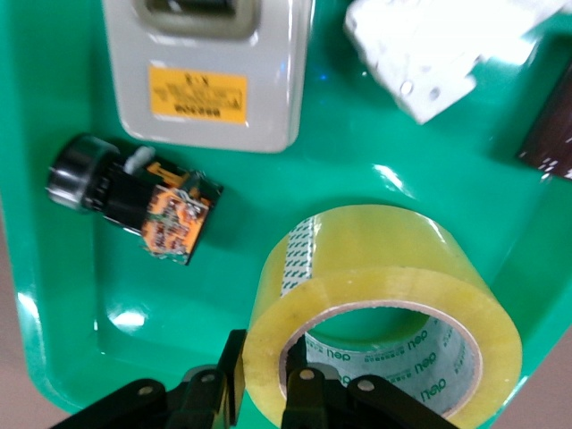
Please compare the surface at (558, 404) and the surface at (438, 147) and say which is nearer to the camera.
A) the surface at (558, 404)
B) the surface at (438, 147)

B

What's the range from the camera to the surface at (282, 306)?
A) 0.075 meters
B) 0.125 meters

B

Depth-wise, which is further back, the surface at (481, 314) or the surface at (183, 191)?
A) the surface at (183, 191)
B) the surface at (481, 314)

A

